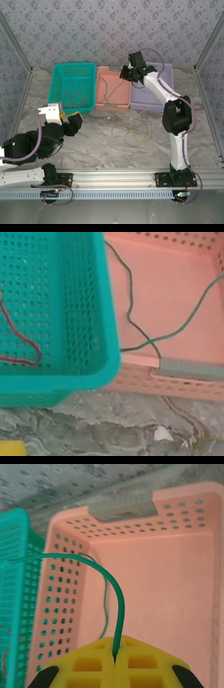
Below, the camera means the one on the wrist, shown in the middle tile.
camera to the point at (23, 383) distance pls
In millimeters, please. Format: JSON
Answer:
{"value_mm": 351}
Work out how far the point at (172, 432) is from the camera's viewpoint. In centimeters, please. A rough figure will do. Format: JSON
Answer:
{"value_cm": 48}
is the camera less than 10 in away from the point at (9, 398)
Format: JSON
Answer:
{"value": false}
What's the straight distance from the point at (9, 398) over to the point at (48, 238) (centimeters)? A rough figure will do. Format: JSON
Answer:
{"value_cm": 28}
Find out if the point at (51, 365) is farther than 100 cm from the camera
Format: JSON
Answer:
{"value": false}
